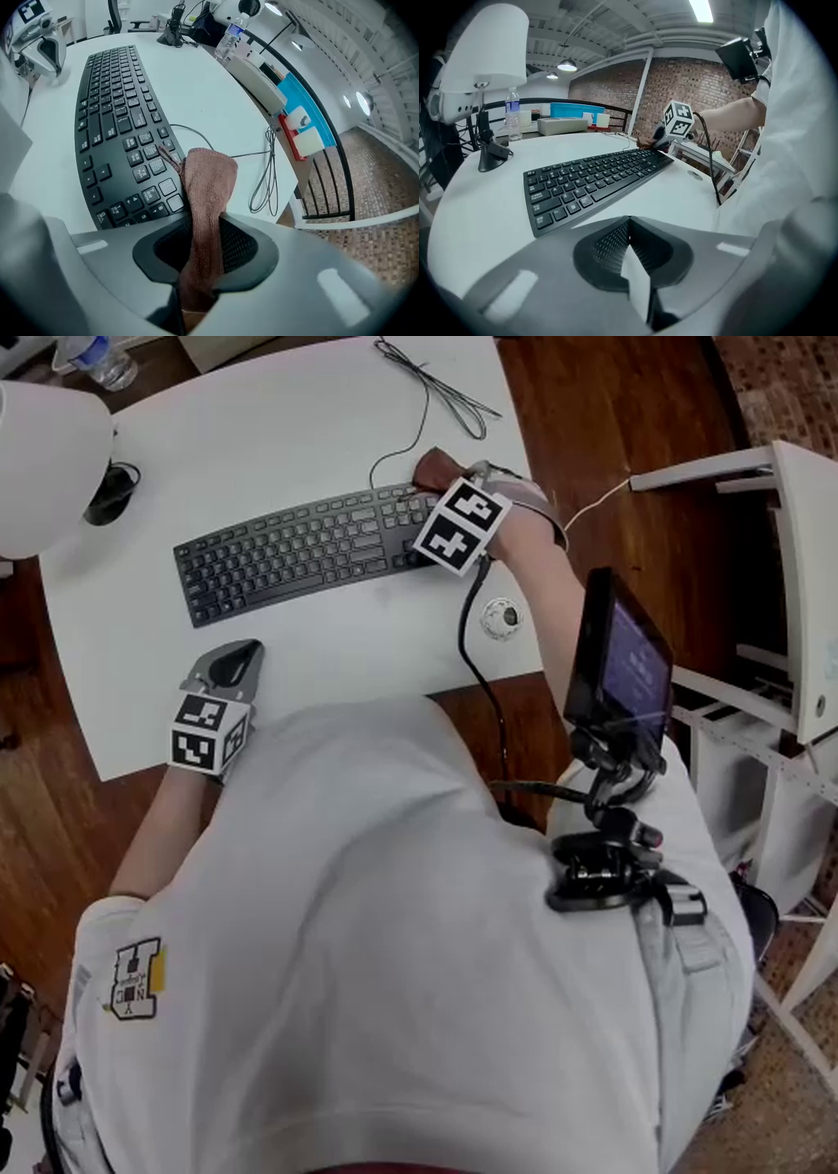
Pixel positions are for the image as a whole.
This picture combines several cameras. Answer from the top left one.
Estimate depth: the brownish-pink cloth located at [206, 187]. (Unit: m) 0.105 m.
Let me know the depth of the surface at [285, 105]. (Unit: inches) 10.9 in.
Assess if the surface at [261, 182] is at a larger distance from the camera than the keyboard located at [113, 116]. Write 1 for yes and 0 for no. 1
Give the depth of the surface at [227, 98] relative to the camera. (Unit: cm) 23.3 cm.
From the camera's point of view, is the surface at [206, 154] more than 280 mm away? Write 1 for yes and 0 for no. 0
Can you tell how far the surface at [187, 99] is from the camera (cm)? 17.8 cm.
